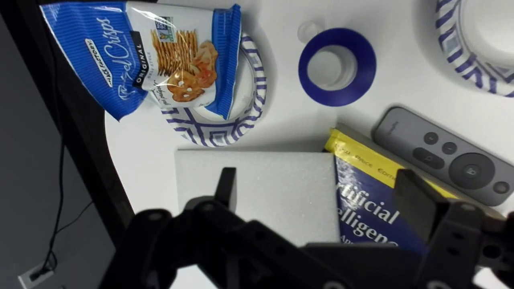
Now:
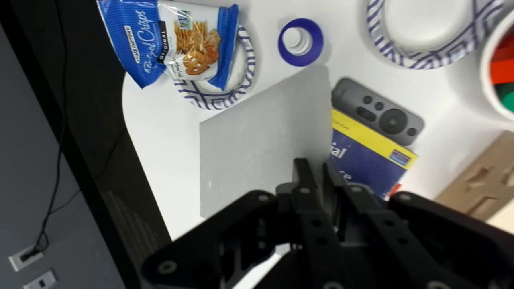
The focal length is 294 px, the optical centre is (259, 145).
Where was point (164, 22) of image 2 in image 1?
[138, 33]
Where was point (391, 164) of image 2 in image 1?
hidden
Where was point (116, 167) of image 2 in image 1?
hidden
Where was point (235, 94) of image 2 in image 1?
[240, 128]
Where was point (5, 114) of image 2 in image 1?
[15, 126]
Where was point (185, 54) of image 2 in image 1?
[170, 76]
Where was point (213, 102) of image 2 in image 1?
[212, 137]
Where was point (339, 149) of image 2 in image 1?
[390, 212]
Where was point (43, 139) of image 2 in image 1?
[54, 151]
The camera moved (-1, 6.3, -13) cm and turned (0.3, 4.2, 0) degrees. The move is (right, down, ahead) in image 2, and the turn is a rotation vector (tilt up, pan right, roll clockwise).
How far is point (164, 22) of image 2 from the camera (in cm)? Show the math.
Match in image 1: (138, 33)
Lens distortion: small
Without the rotation = (138, 33) rotated by (-0.3, -4.2, 0) degrees = (112, 31)
Shift in x = 112 - 164 = -52 px
Pixels from centre = 112 - 259 = -147 px
Depth = (focal length * move right - pixels from centre * move ahead) / shift = (294 * (-1) - (-147) * (-13)) / (-52) = (-294 - 1911) / (-52) = -2205 / (-52) = 42.4 cm
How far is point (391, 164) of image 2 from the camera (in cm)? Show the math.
Match in image 1: hidden, so can't triangulate
Estimated depth ~ 42.0 cm
